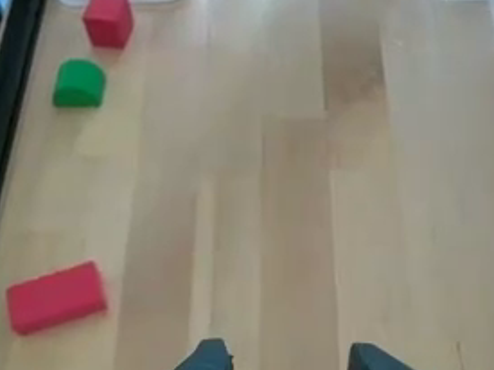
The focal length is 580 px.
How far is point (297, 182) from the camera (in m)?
0.420
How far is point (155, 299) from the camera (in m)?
0.386
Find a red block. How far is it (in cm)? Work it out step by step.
Location: (54, 299)
Opposite edges: (9, 313), (102, 284)
Size in pixels = √((102 - 9)² + (313 - 284)²) = 97 px
Physical size ≈ 6.1 cm
Distance from the camera = focal length × physical size / size in pixels = 580 × 6.1 / 97 = 36.5 cm
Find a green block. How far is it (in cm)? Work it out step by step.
Location: (78, 92)
Opposite edges: (56, 83), (105, 83)
Size in pixels = 105 - 56 = 49 px
Physical size ≈ 3.7 cm
Distance from the camera = focal length × physical size / size in pixels = 580 × 3.7 / 49 = 43.8 cm
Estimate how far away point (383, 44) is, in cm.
47.5
